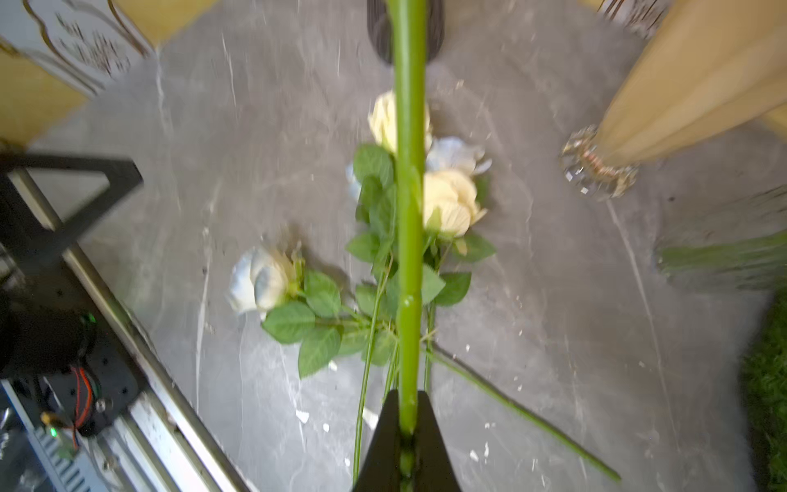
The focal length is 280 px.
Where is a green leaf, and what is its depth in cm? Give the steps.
Pixel: (288, 323)
Opposite edges: (273, 337), (305, 305)
Apparent size = √((305 - 273)² + (337 - 305)²) = 45 px
Actual size ≈ 4.6 cm
Distance from the camera = focal length × actual size / apparent size = 280 × 4.6 / 45 = 28.6 cm
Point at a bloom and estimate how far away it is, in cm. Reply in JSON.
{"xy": [383, 113], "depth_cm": 28.3}
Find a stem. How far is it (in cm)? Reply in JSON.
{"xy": [438, 356], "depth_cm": 30.2}
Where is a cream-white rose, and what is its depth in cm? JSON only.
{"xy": [449, 187], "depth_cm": 25.6}
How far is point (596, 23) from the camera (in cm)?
39.8
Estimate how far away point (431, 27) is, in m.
0.343
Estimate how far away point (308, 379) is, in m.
0.300
